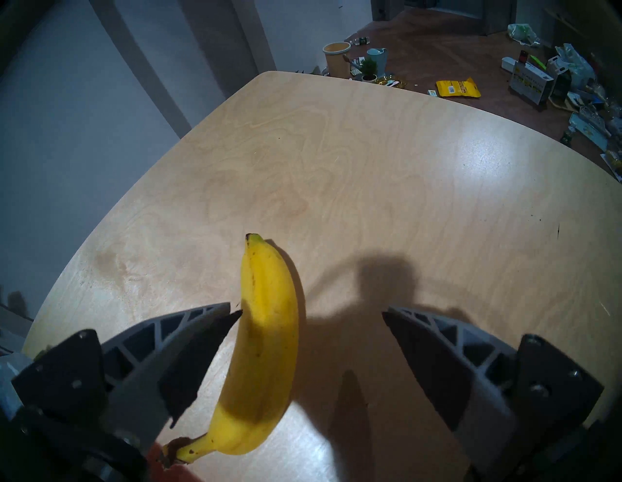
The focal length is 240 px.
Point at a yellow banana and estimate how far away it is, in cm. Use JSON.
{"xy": [266, 354], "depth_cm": 11.6}
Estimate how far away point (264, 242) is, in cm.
15.8
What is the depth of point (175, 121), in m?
1.25
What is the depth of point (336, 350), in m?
0.14
